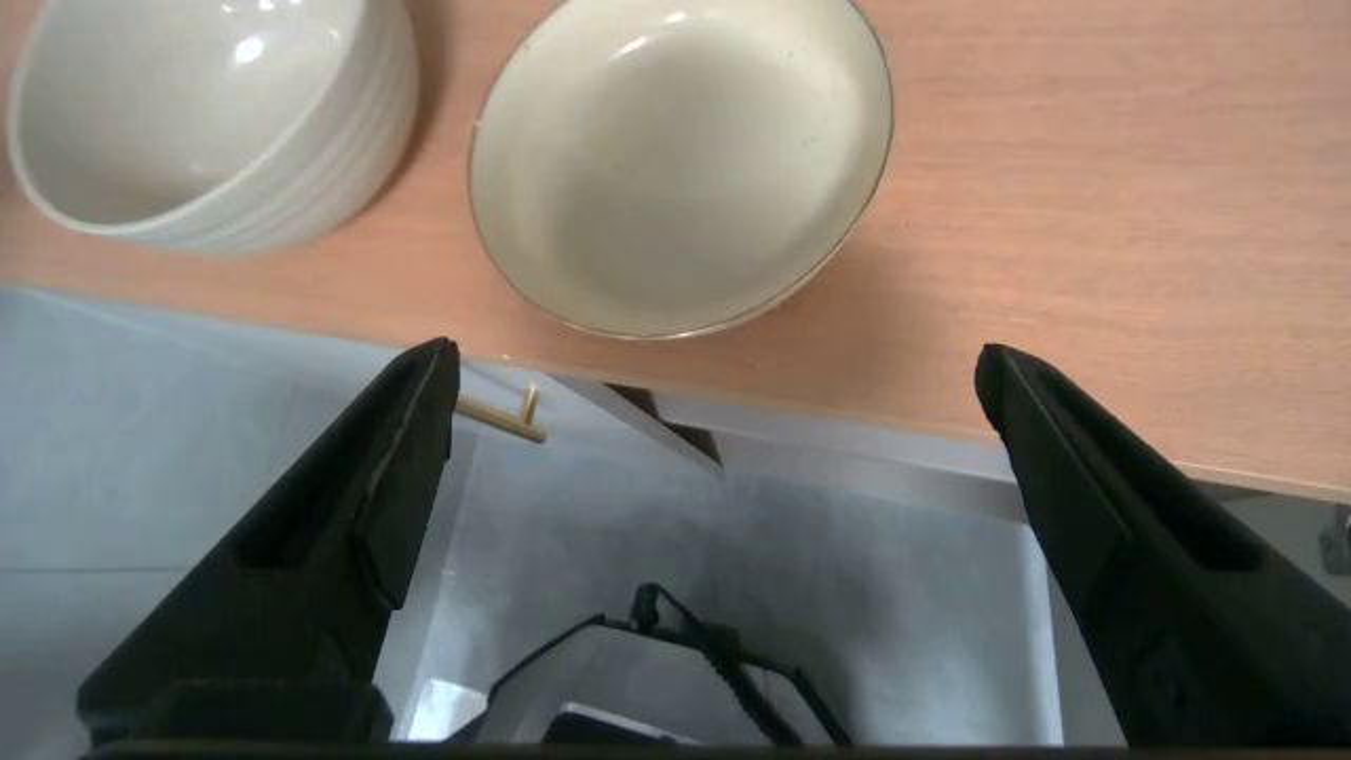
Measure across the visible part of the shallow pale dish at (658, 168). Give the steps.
Physical span ~ 15.6 cm
Edge pixels: (471, 168), (881, 168)
Span in the image = 881 - 471 = 410 px
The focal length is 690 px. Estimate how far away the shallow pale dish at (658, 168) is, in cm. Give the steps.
Distance from the camera = focal length * physical span / span in the image = 690 * 15.6 / 410 = 26.3 cm
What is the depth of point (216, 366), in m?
0.65
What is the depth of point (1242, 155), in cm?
22.4
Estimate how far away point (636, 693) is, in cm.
73.5
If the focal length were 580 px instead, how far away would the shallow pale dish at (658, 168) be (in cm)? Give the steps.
Distance from the camera = focal length * physical span / span in the image = 580 * 15.6 / 410 = 22.1 cm
